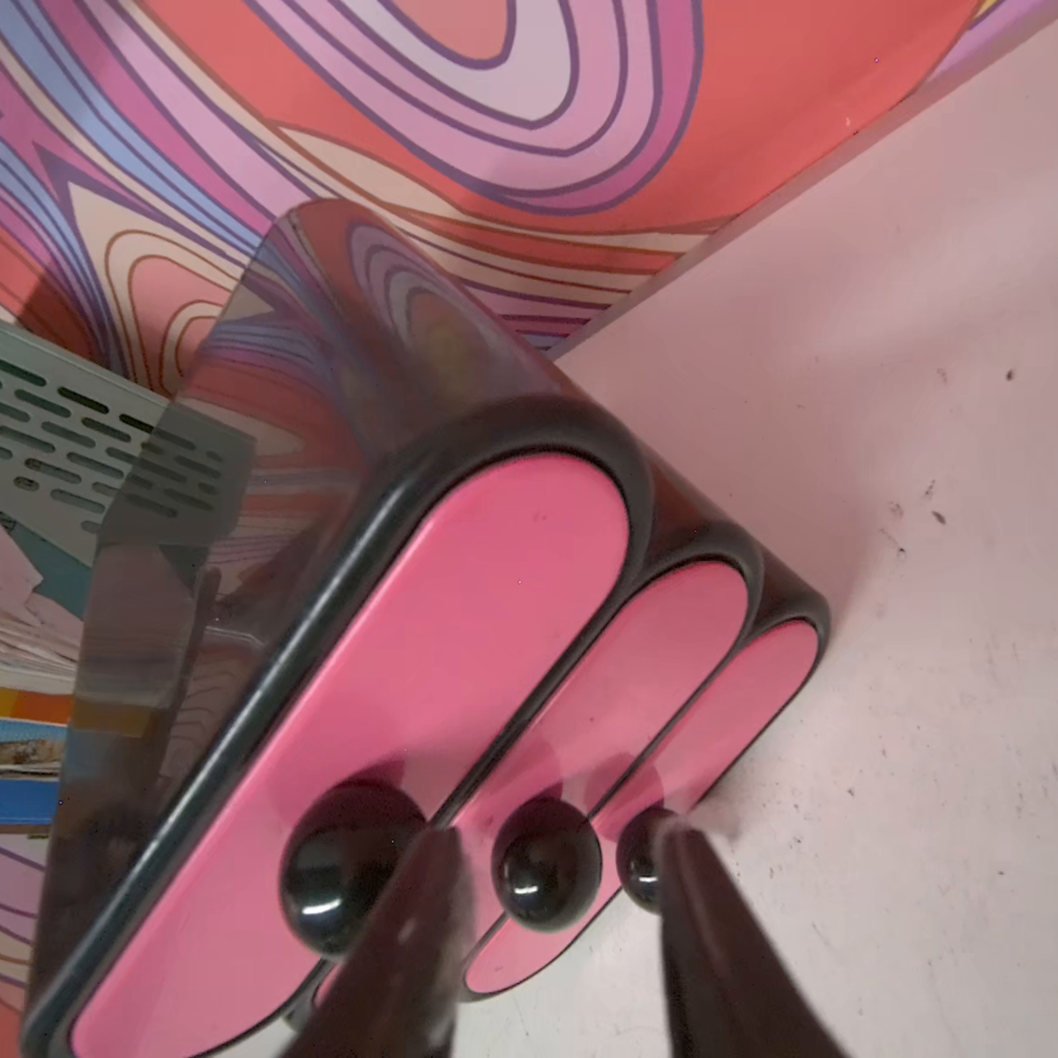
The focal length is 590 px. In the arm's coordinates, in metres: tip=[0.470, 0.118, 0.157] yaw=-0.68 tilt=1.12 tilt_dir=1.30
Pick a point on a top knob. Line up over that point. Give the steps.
Top knob: pixel (342, 867)
Spot straight below the gripper: (858, 878)
Error right in the image ≈ -0.049 m
Error up in the image ≈ 0.000 m
Image right, in the arm's axes = (cos(yaw), sin(yaw)) = (cos(-0.68), sin(-0.68)) = (0.778, -0.629)
Image up, in the arm's axes = (-sin(yaw), cos(yaw)) = (0.629, 0.778)
Move = error right × image right + error up × image up = -0.049 × (0.778, -0.629) + 0.000 × (0.629, 0.778) = (-0.038, 0.031) m
Goal = tip + move = (0.470, 0.118) + (-0.038, 0.031) = (0.432, 0.149) m
Length of the move = √((-0.038)² + 0.031²) = 0.049 m
Lined up to begin with (within 0.02 m)? 0.049 ≥ 0.02, so no
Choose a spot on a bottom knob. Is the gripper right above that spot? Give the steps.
Bottom knob: pixel (639, 862)
Spot straight below the gripper: (858, 878)
Error right in the image ≈ -0.057 m
Error up in the image ≈ 0.004 m
Image right, in the arm's axes = (cos(yaw), sin(yaw)) = (cos(-0.68), sin(-0.68)) = (0.778, -0.629)
Image up, in the arm's axes = (-sin(yaw), cos(yaw)) = (0.629, 0.778)
Move = error right × image right + error up × image up = -0.057 × (0.778, -0.629) + 0.004 × (0.629, 0.778) = (-0.042, 0.039) m
Goal = tip + move = (0.470, 0.118) + (-0.042, 0.039) = (0.428, 0.157) m
Length of the move = √((-0.042)² + 0.039²) = 0.057 m
Lined up (within 0.02 m)? 0.057 ≥ 0.02, so no
